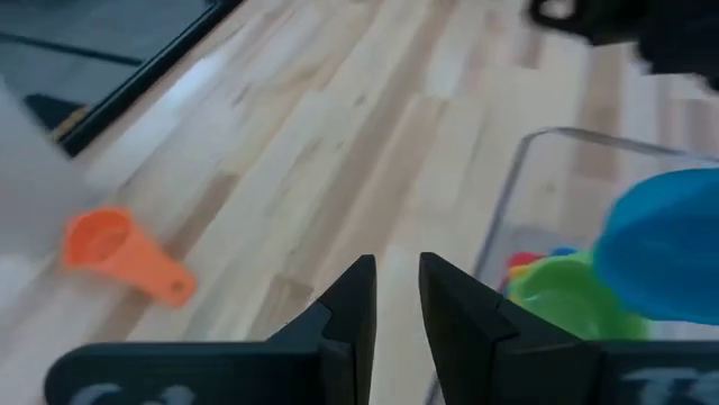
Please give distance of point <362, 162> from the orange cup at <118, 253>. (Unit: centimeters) 24.2
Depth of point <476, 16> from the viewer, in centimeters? 52.5
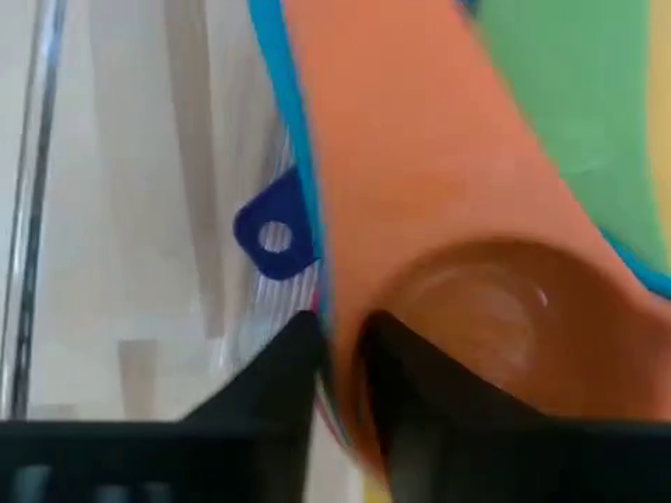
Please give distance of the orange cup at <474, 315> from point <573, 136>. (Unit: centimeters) 6.6
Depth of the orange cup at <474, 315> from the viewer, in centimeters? 11.5
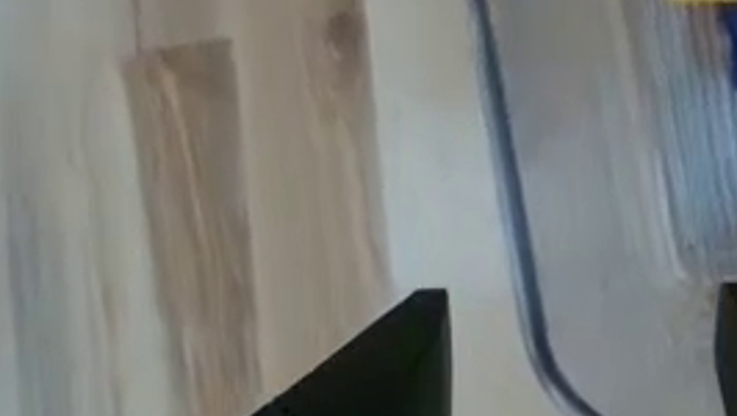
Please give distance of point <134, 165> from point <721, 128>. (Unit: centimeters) 17.7
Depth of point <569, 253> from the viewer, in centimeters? 23.7
